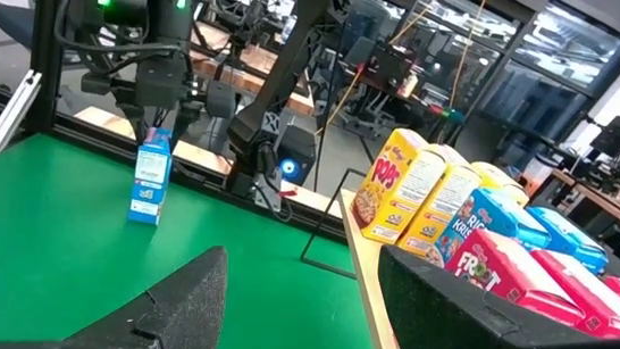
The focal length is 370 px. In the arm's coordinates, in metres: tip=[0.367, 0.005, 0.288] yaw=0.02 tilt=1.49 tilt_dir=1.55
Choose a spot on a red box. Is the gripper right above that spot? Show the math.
Red box: at (492, 262)
Going straight down, the gripper lands: below the picture
Gap right in the picture ≈ 0.152 m
Gap up in the picture ≈ 0.111 m
Picture right, in the arm's axes = (cos(yaw), sin(yaw)) = (cos(0.02), sin(0.02)) = (1.000, 0.020)
Picture up, in the arm's axes = (-sin(yaw), cos(yaw)) = (-0.020, 1.000)
Move = gap right · picture right + gap up · picture up = 0.152 · (1.000, 0.020) + 0.111 · (-0.020, 1.000) = (0.150, 0.114) m
New position = tip + move = (0.367, 0.005) + (0.150, 0.114) = (0.517, 0.119) m
Distance to move = √(0.150² + 0.114²) = 0.188 m
Lined up (within 0.02 m)? 0.188 ≥ 0.02, so no
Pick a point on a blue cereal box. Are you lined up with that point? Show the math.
Blue cereal box: at (572, 243)
Going straight down, the gripper lands: below the picture
Gap right in the picture ≈ 0.285 m
Gap up in the picture ≈ 0.193 m
Picture right, in the arm's axes = (cos(yaw), sin(yaw)) = (cos(0.02), sin(0.02)) = (1.000, 0.020)
Picture up, in the arm's axes = (-sin(yaw), cos(yaw)) = (-0.020, 1.000)
Move = gap right · picture right + gap up · picture up = 0.285 · (1.000, 0.020) + 0.193 · (-0.020, 1.000) = (0.281, 0.199) m
New position = tip + move = (0.367, 0.005) + (0.281, 0.199) = (0.648, 0.204) m
Distance to move = √(0.281² + 0.199²) = 0.344 m
Lined up (within 0.02 m)? 0.344 ≥ 0.02, so no
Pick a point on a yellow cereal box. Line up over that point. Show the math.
Yellow cereal box: at (409, 166)
Going straight down, the gripper lands: below the picture
Gap right in the picture ≈ 0.159 m
Gap up in the picture ≈ 0.299 m
Picture right, in the arm's axes = (cos(yaw), sin(yaw)) = (cos(0.02), sin(0.02)) = (1.000, 0.020)
Picture up, in the arm's axes = (-sin(yaw), cos(yaw)) = (-0.020, 1.000)
Move = gap right · picture right + gap up · picture up = 0.159 · (1.000, 0.020) + 0.299 · (-0.020, 1.000) = (0.153, 0.302) m
New position = tip + move = (0.367, 0.005) + (0.153, 0.302) = (0.520, 0.307) m
Distance to move = √(0.153² + 0.302²) = 0.339 m
Lined up already (within 0.02 m)? 0.339 ≥ 0.02, so no
